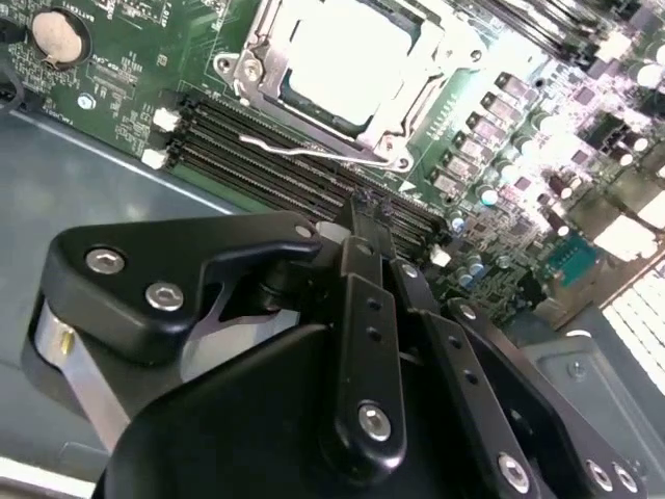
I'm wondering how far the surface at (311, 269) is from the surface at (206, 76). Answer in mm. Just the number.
123
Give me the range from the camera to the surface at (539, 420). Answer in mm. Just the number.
90
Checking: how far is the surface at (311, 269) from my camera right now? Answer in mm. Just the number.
109
